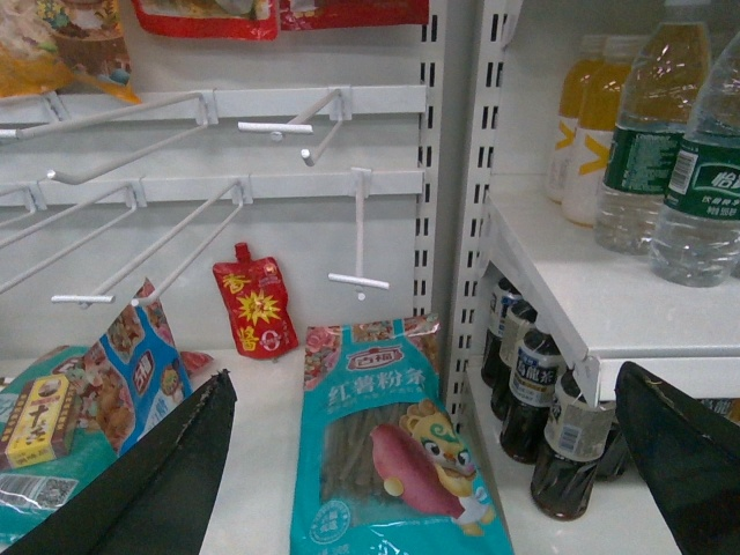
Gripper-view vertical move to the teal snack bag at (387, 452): Down.
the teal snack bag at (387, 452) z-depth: 0.478m.
